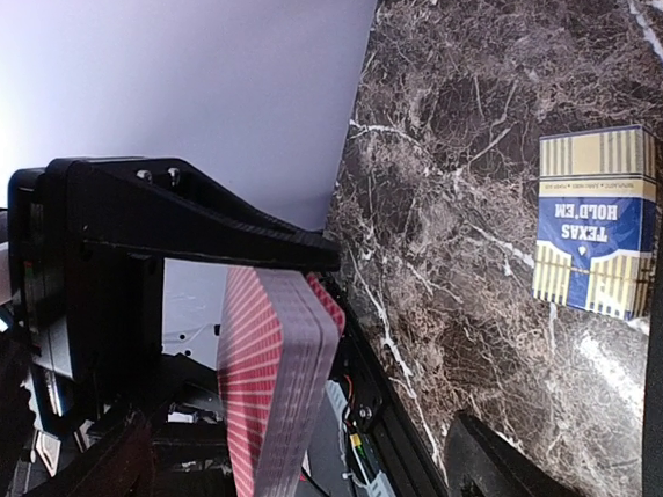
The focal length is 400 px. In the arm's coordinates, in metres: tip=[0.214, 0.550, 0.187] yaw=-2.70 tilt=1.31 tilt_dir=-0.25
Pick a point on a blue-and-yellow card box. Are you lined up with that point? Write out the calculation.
Blue-and-yellow card box: at (599, 175)
Going straight down, the gripper lands at: (300, 441)
Gap right in the picture ≈ 0.010 m
Gap up in the picture ≈ 0.093 m
Picture right, in the arm's axes = (cos(yaw), sin(yaw)) = (cos(-2.70), sin(-2.70)) = (-0.904, -0.427)
Picture up, in the arm's axes = (-sin(yaw), cos(yaw)) = (0.427, -0.904)
Move = gap right · picture right + gap up · picture up = 0.010 · (-0.904, -0.427) + 0.093 · (0.427, -0.904) = (0.031, -0.088) m
New position = tip + move = (0.214, 0.550) + (0.031, -0.088) = (0.245, 0.462) m
Length of the move = √(0.031² + (-0.088)²) = 0.093 m
Lined up (within 0.02 m)? 0.093 ≥ 0.02, so no
